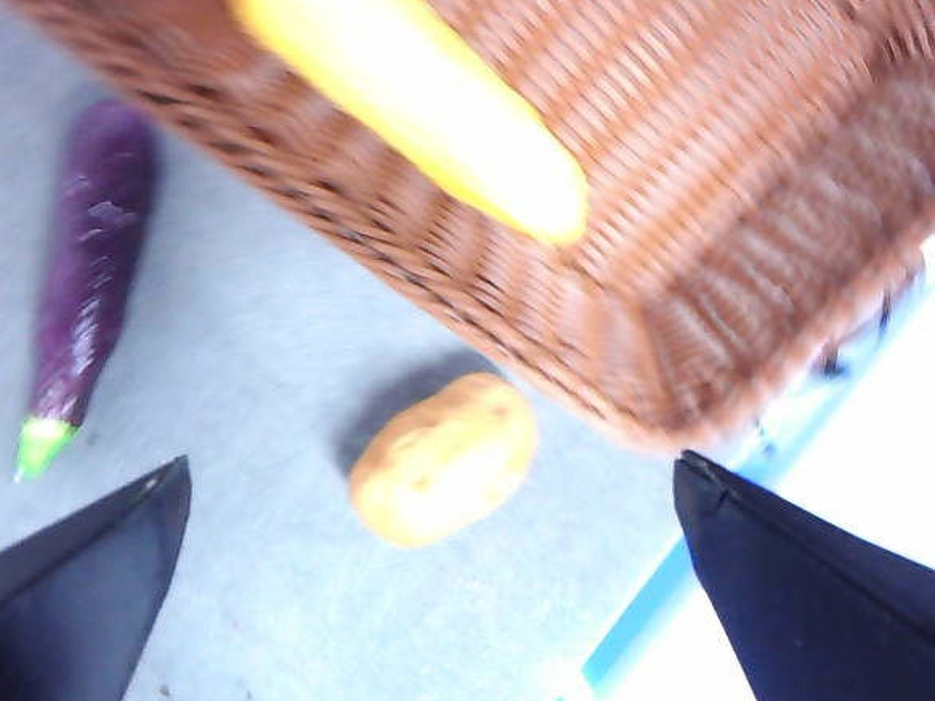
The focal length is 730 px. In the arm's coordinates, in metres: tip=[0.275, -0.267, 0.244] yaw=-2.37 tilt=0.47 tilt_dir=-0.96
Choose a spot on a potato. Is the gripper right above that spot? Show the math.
Potato: pixel (448, 459)
Going straight down, the gripper lands at: (401, 435)
Error right in the picture ≈ 0.021 m
Error up in the picture ≈ -0.011 m
Picture right, in the arm's axes = (cos(yaw), sin(yaw)) = (cos(-2.37), sin(-2.37)) = (-0.717, -0.697)
Picture up, in the arm's axes = (-sin(yaw), cos(yaw)) = (0.697, -0.717)
Move = error right * picture right + error up * picture up = 0.021 * (-0.717, -0.697) + (-0.011) * (0.697, -0.717) = (-0.023, -0.007) m
New position = tip + move = (0.275, -0.267) + (-0.023, -0.007) = (0.252, -0.274) m
Length of the move = sqrt((-0.023)^2 + (-0.007)^2) = 0.024 m
Lined up (within 0.02 m)? 0.024 >= 0.02, so no
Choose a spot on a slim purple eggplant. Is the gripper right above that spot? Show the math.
Slim purple eggplant: pixel (106, 190)
Going straight down, the gripper lands at: (401, 435)
Error right in the picture ≈ -0.130 m
Error up in the picture ≈ 0.110 m
Picture right, in the arm's axes = (cos(yaw), sin(yaw)) = (cos(-2.37), sin(-2.37)) = (-0.717, -0.697)
Picture up, in the arm's axes = (-sin(yaw), cos(yaw)) = (0.697, -0.717)
Move = error right * picture right + error up * picture up = -0.130 * (-0.717, -0.697) + 0.110 * (0.697, -0.717) = (0.170, 0.012) m
New position = tip + move = (0.275, -0.267) + (0.170, 0.012) = (0.445, -0.255) m
Length of the move = sqrt(0.170^2 + 0.012^2) = 0.170 m
Lined up (within 0.02 m)? 0.170 >= 0.02, so no
